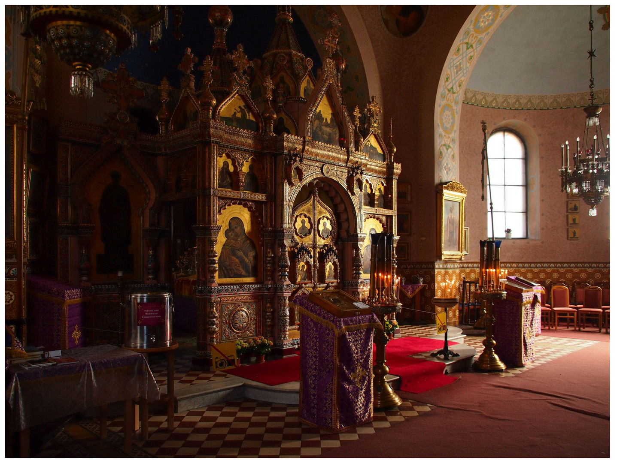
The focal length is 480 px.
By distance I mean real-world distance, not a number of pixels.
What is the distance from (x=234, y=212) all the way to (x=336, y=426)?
12.7 ft

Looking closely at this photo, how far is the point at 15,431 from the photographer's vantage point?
329 centimetres

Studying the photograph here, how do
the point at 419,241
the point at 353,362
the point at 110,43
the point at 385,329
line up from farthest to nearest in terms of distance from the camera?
1. the point at 419,241
2. the point at 385,329
3. the point at 353,362
4. the point at 110,43

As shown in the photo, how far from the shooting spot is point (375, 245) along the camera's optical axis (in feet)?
18.2

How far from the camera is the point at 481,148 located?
13.8 m

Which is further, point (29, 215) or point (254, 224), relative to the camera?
point (254, 224)

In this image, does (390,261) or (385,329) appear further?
(385,329)

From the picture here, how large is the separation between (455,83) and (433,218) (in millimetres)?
3392

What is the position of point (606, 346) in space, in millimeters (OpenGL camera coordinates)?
(5805, -2243, -9258)

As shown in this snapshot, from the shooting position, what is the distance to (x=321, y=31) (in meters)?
11.3

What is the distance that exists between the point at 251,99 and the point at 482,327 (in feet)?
23.7

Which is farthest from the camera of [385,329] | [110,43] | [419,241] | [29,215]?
[419,241]

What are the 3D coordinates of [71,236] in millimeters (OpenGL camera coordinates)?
(-3358, -64, -6742)

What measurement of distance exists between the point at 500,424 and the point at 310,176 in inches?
194

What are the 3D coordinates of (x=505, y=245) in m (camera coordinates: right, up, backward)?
(5.68, -0.39, -13.72)

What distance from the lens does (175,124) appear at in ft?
25.3

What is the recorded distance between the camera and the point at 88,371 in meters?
3.72

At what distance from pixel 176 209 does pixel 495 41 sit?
10161 mm

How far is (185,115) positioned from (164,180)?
109 cm

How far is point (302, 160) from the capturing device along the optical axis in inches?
322

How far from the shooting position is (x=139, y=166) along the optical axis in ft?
24.1

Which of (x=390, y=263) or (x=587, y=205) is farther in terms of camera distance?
(x=587, y=205)

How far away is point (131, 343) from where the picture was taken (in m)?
4.61
